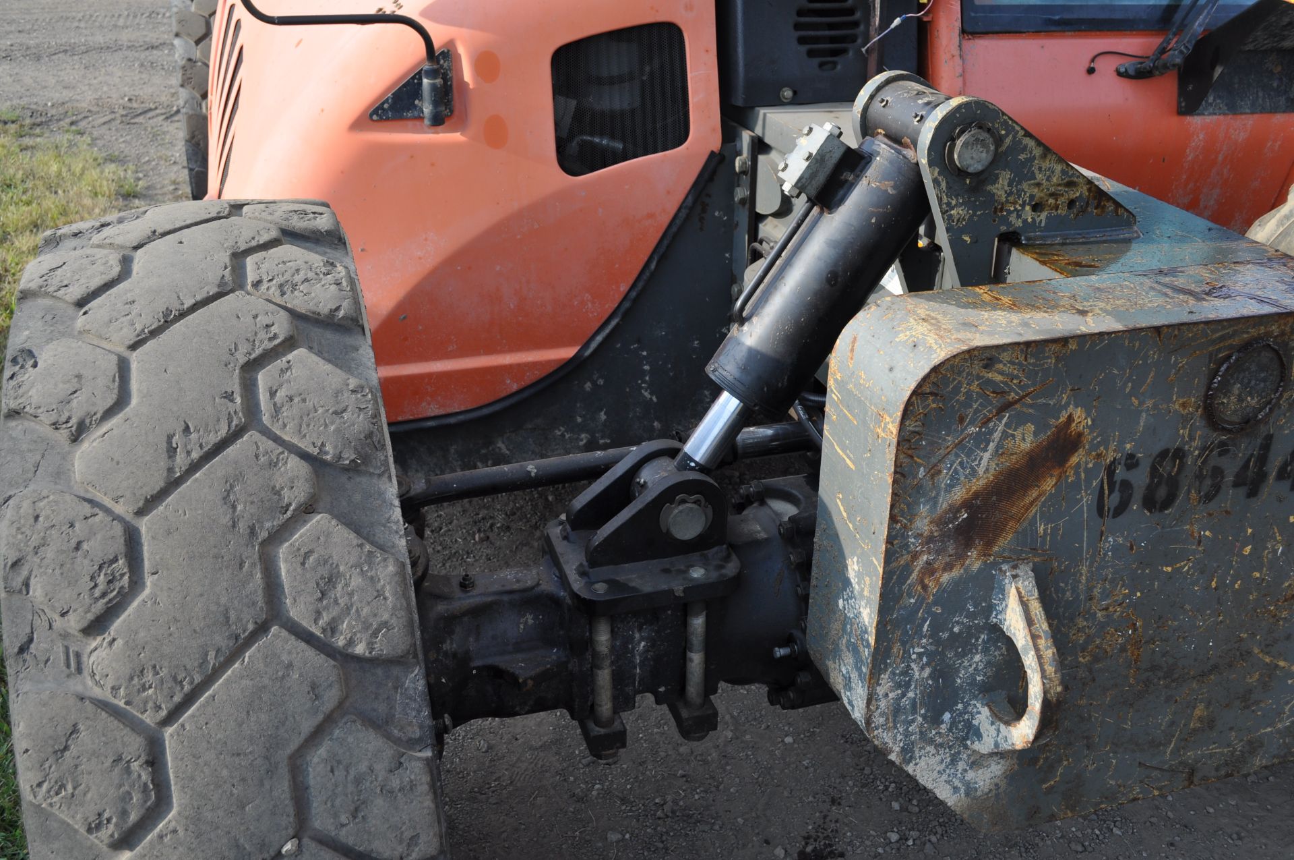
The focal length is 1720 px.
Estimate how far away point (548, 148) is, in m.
2.29
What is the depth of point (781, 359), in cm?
194.7
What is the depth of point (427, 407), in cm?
239.3
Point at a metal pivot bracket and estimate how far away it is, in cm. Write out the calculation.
Location: (987, 178)
Edge pixels: (859, 95), (1133, 237)
Apparent size = sqrt((1133 - 859)^2 + (237 - 95)^2) = 309 px
Real size: about 33.0 cm
Distance = focal length * real size / apparent size = 1720 * 33.0 / 309 = 183.7 cm
